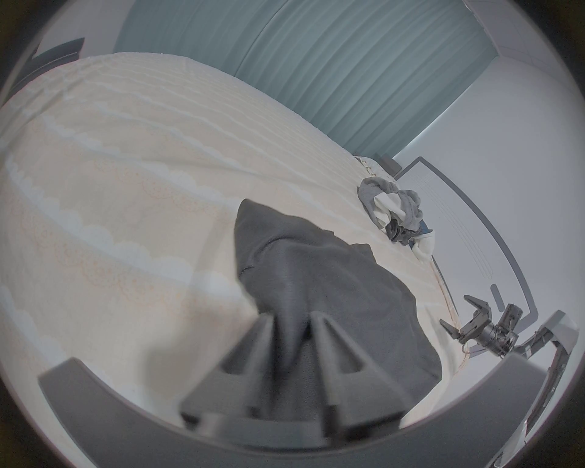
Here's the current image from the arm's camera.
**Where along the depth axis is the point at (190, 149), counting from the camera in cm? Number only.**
14.8

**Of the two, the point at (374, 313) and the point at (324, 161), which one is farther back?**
point at (324, 161)

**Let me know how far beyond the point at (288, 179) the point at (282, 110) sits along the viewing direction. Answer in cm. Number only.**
43.7

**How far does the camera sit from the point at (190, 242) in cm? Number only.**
10.0

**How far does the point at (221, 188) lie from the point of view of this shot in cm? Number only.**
14.3

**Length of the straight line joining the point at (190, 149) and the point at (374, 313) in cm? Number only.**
27.3

